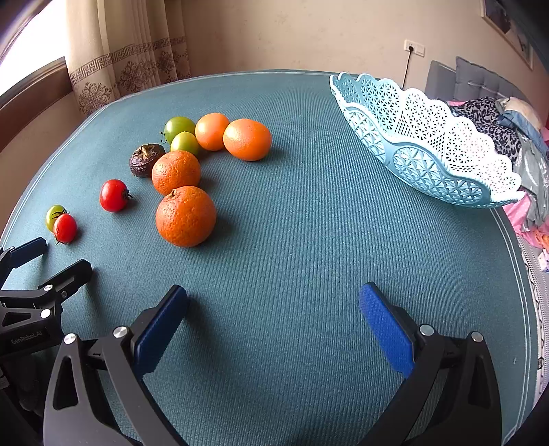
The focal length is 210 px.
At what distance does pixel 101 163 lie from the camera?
20.1 centimetres

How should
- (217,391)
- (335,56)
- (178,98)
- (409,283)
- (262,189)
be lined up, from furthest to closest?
(335,56)
(178,98)
(262,189)
(409,283)
(217,391)

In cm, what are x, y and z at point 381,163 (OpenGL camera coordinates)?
(10.5, 6.1, -17.8)

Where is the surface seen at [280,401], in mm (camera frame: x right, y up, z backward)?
(4, -85, -77)

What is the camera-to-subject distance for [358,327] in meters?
0.097

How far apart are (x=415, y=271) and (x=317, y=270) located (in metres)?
0.066

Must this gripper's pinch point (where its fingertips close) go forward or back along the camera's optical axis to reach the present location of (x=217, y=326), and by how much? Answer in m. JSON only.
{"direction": "back", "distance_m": 0.028}

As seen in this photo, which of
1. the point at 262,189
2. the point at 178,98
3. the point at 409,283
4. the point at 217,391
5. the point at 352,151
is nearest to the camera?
the point at 217,391

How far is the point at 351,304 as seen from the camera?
10.4 centimetres

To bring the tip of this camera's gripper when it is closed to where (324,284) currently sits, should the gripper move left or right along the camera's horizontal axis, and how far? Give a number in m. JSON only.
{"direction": "right", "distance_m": 0.028}

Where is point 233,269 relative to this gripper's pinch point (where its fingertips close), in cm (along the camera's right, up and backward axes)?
(-2.4, 1.1, 0.8)

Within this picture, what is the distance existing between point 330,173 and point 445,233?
110mm

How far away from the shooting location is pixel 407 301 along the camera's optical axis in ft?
0.326

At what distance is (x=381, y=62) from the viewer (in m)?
0.968

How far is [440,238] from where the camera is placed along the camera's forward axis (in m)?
0.123

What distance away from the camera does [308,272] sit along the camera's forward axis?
0.386 feet

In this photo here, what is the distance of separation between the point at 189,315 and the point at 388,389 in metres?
0.118

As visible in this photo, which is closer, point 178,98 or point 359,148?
point 359,148

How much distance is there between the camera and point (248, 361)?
90 mm

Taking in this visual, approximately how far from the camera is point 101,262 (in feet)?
0.404

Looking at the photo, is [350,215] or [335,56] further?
[335,56]

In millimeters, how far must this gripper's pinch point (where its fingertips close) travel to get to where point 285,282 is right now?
16

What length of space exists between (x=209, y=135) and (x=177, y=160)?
1.87 inches

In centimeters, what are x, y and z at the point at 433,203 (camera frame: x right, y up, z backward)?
(14.2, 2.1, -14.6)

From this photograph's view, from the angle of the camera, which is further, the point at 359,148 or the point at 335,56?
the point at 335,56

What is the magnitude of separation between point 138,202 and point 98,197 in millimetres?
66

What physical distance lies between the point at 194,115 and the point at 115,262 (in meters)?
0.223
